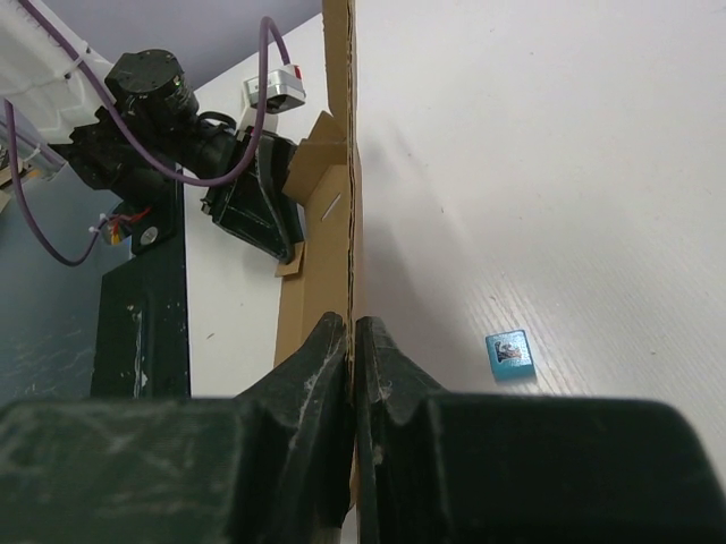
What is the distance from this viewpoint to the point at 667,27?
0.43 meters

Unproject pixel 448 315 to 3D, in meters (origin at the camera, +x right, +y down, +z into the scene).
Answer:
(0.074, 0.039, 0.372)

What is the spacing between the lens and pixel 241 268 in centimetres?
50.2

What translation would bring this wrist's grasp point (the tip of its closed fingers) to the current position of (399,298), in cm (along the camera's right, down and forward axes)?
(3.8, 0.8, 25.0)

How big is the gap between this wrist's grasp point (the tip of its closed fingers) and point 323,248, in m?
0.22

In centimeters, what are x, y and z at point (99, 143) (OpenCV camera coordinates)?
(-28.2, -13.5, 47.6)

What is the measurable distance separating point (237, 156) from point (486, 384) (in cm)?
30.1

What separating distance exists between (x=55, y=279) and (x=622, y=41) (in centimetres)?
78.3

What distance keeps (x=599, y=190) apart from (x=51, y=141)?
571mm

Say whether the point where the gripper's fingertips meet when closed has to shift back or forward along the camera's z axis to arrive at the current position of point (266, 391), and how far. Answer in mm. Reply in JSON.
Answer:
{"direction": "back", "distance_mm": 68}

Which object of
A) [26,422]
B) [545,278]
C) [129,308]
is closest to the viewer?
[26,422]

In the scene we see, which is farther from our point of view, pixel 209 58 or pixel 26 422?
pixel 209 58

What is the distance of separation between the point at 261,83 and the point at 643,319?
0.36 m

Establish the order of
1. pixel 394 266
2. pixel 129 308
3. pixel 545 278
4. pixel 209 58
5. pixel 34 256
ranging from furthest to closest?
pixel 209 58 → pixel 34 256 → pixel 129 308 → pixel 394 266 → pixel 545 278

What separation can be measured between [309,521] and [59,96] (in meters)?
0.51

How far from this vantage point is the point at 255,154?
1.356 ft

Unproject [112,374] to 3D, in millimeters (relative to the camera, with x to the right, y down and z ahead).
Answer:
(-278, 119, 497)

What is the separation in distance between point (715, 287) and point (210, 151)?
427mm

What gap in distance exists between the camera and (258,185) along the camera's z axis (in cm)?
42.2

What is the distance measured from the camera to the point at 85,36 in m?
0.73

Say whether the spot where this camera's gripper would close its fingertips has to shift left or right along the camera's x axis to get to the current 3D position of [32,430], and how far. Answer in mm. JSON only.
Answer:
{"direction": "left", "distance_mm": 21}

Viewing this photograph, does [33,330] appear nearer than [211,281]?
No

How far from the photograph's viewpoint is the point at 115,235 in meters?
0.64

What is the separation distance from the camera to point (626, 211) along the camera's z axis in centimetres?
35.4

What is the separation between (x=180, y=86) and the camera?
1.335ft

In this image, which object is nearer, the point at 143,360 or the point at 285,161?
the point at 285,161

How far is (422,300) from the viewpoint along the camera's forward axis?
38.8 centimetres
